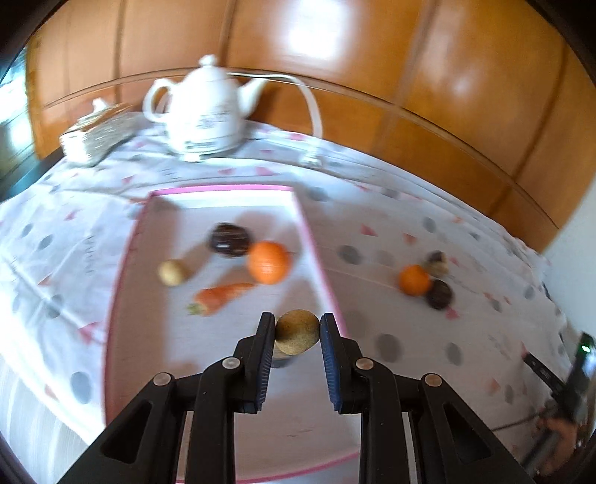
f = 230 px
Which has the lower depth value, the pale round fruit located at 172,273 or the shallow pink-rimmed tray located at 297,436? Use a full sentence.
Of the pale round fruit located at 172,273 and the shallow pink-rimmed tray located at 297,436, the lower depth value goes to the shallow pink-rimmed tray.

Confirm or deny: the orange located at 270,261 is wider than 0.02 meters.
Yes.

depth of the orange located at 270,261
Use a full sentence.
The distance from the camera to the orange located at 270,261 is 0.195 meters.

